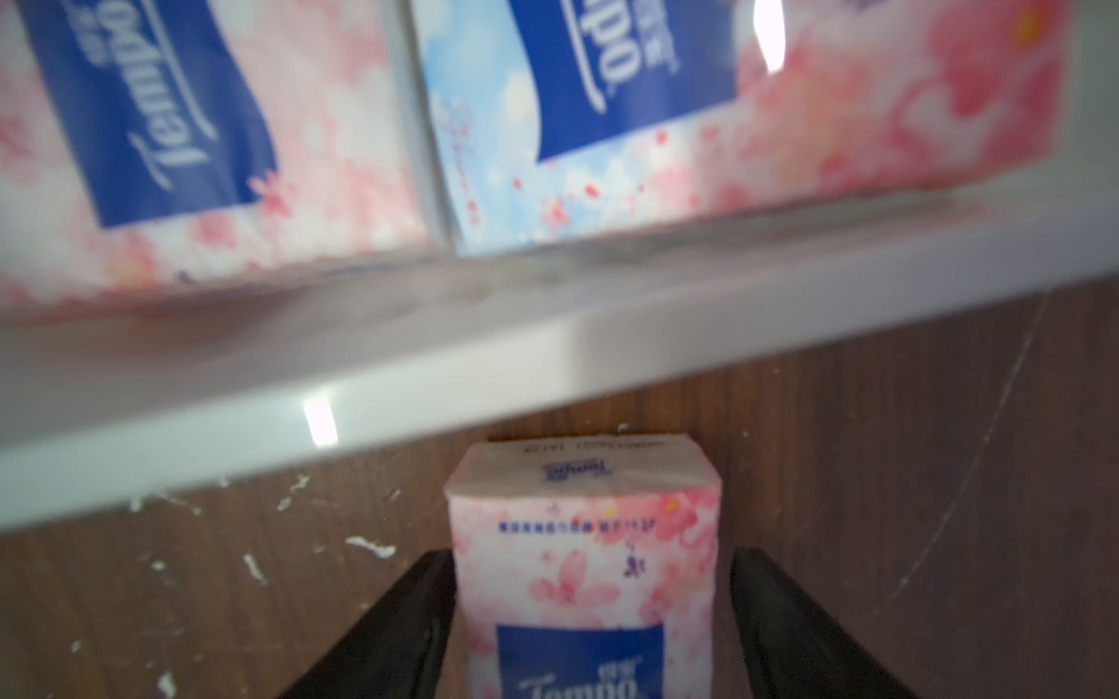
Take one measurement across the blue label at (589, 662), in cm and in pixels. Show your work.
True size ≈ 3.2 cm
Edges: (499, 662), (663, 662)
Apparent size = 663 - 499 = 164 px
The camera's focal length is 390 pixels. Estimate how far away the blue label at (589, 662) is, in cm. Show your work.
Depth = focal length · true size / apparent size = 390 · 3.2 / 164 = 7.6 cm
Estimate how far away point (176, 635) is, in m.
0.10
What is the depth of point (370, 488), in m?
0.10
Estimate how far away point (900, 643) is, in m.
0.11
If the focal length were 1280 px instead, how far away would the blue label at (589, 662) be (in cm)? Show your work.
Depth = focal length · true size / apparent size = 1280 · 3.2 / 164 = 25.0 cm
